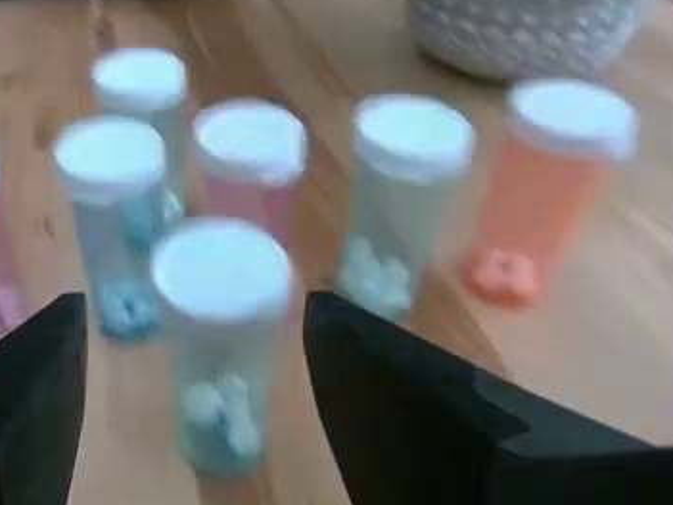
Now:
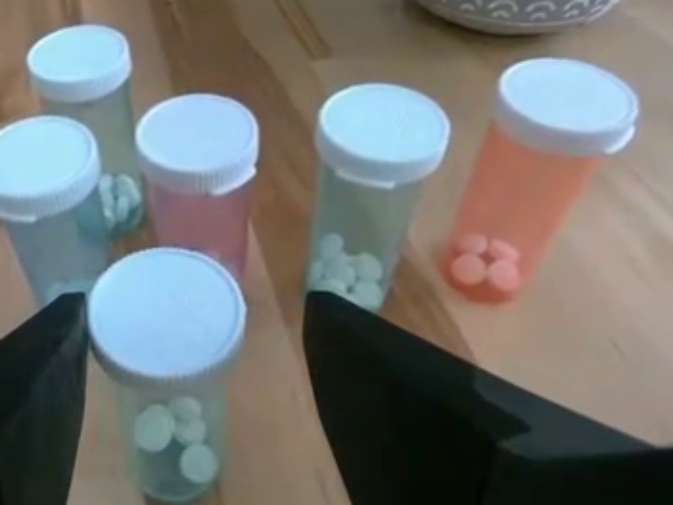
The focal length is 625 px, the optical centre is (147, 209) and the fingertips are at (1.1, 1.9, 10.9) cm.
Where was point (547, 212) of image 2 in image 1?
[558, 215]
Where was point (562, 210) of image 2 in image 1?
[572, 213]
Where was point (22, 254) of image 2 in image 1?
[86, 244]
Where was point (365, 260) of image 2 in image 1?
[392, 262]
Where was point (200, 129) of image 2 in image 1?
[253, 130]
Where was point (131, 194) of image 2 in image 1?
[174, 206]
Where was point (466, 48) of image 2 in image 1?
[477, 96]
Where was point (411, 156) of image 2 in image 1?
[439, 149]
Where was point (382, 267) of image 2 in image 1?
[409, 270]
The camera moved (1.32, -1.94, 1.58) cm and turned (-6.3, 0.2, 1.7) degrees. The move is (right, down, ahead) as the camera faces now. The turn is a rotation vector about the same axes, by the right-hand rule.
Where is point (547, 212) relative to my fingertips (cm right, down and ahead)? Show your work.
Match in image 1: (558, 215)
Lens distortion: small
Corrected for the turn = (558, 215) rotated by (6.3, -0.2, -1.7) degrees = (556, 134)
Shift in y = 134 - 212 = -78 px
Pixels from centre = 134 - 209 = -75 px
Depth = (focal length · move down - pixels from centre · move ahead) / shift = (625 · (-1.94) - (-75) · 1.58) / (-78) = (-1212.5 - (-118.5)) / (-78) = -1094 / (-78) = 14.0 cm
Right of the camera = (x - centre x) · depth / focal length = (547 - 147) · 14.0 / 625 = 9.0 cm
Down from the camera = (y - centre y) · depth / focal length = (212 - 209) · 14.0 / 625 = 0.1 cm
From the fingertips = (right, down, depth) - fingertips = (9.0, 0.1, 14.0) - (1.1, 1.9, 10.9) = (7.9, -1.8, 3.1) cm
Would the fingertips close on that exact spot? no
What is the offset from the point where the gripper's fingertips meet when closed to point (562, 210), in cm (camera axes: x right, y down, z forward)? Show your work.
Match in image 1: (572, 213)
Lens distortion: small
Corrected for the turn = (572, 213) rotated by (6.3, -0.2, -1.7) degrees = (570, 131)
Shift in y = 131 - 210 = -79 px
Pixels from centre = 131 - 209 = -78 px
Depth = (focal length · move down - pixels from centre · move ahead) / shift = (625 · (-1.94) - (-78) · 1.58) / (-79) = (-1212.5 - (-123.24)) / (-79) = -1089.26 / (-79) = 13.8 cm
Right of the camera = (x - centre x) · depth / focal length = (562 - 147) · 13.8 / 625 = 9.2 cm
Down from the camera = (y - centre y) · depth / focal length = (210 - 209) · 13.8 / 625 = 0.0 cm
From the fingertips = (right, down, depth) - fingertips = (9.2, 0.0, 13.8) - (1.1, 1.9, 10.9) = (8.1, -1.9, 2.9) cm
Would the fingertips close on that exact spot? no
